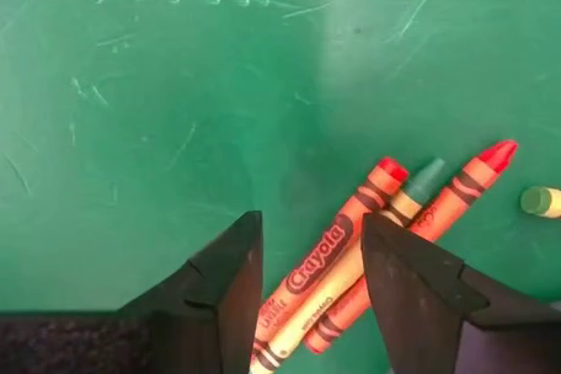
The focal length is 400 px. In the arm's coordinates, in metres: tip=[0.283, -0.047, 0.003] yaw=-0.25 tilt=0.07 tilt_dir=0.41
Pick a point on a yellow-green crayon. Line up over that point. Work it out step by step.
Yellow-green crayon: pixel (551, 203)
Where the gripper would land: (309, 213)
Error right in the picture ≈ 0.071 m
Error up in the picture ≈ 0.005 m
Picture right, in the arm's axes = (cos(yaw), sin(yaw)) = (cos(-0.25), sin(-0.25)) = (0.969, -0.247)
Picture up, in the arm's axes = (-sin(yaw), cos(yaw)) = (0.247, 0.969)
Move = error right · picture right + error up · picture up = 0.071 · (0.969, -0.247) + 0.005 · (0.247, 0.969) = (0.070, -0.013) m
Goal = tip + move = (0.283, -0.047) + (0.070, -0.013) = (0.353, -0.060) m
Length of the move = √(0.070² + (-0.013)²) = 0.071 m
Lined up before the move (within 0.02 m)? 0.071 ≥ 0.02, so no
